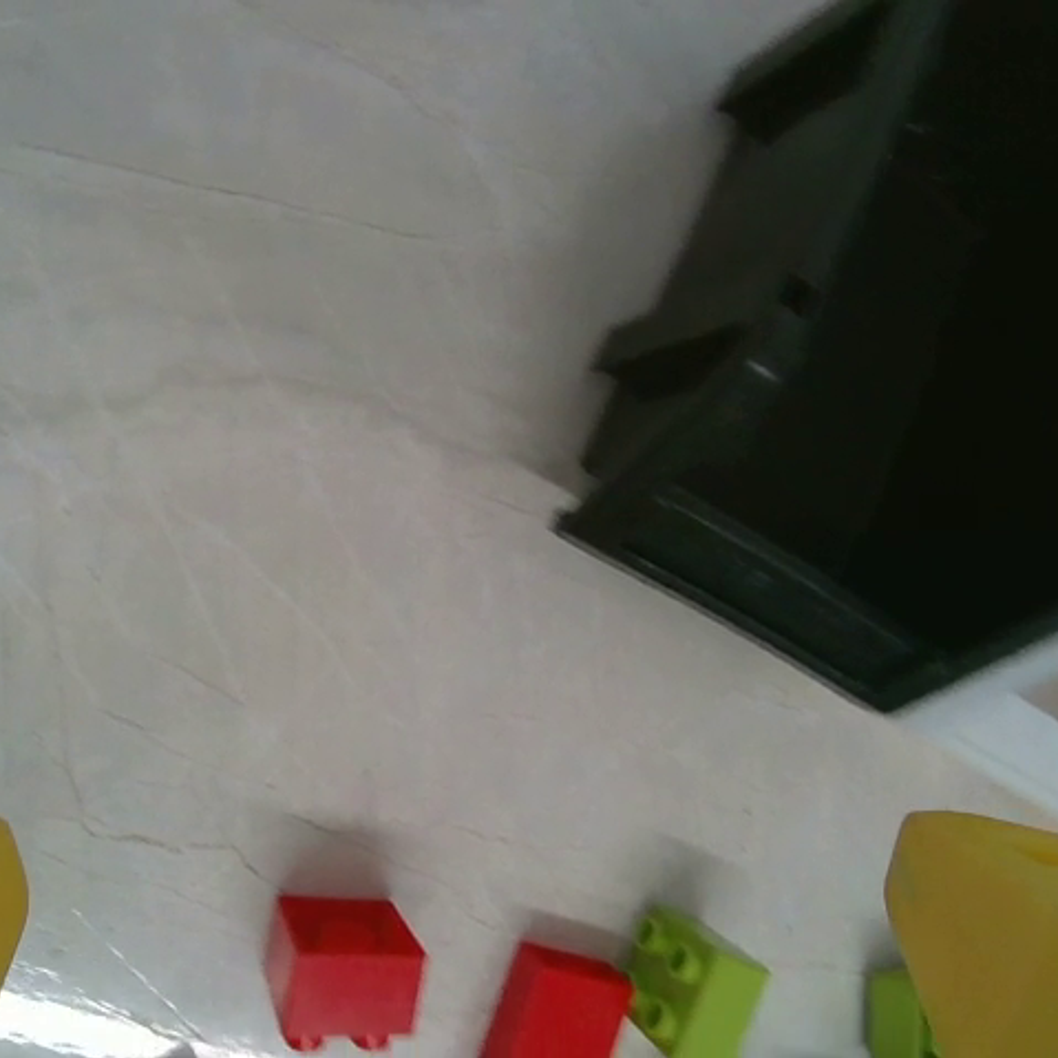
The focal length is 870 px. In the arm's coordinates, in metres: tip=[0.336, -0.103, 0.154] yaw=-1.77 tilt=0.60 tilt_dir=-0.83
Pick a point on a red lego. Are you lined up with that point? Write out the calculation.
Red lego: pixel (343, 961)
Spot straight below the gripper: (249, 685)
Offset right in the picture ≈ 0.016 m
Offset up in the picture ≈ -0.059 m
Picture right, in the arm's axes = (cos(yaw), sin(yaw)) = (cos(-1.77), sin(-1.77)) = (-0.198, -0.980)
Picture up, in the arm's axes = (-sin(yaw), cos(yaw)) = (0.980, -0.198)
Move = offset right * picture right + offset up * picture up = 0.016 * (-0.198, -0.980) + (-0.059) * (0.980, -0.198) = (-0.061, -0.004) m
Goal = tip + move = (0.336, -0.103) + (-0.061, -0.004) = (0.275, -0.107) m
Distance to move = sqrt((-0.061)^2 + (-0.004)^2) = 0.061 m
Lined up (within 0.02 m)? 0.061 >= 0.02, so no
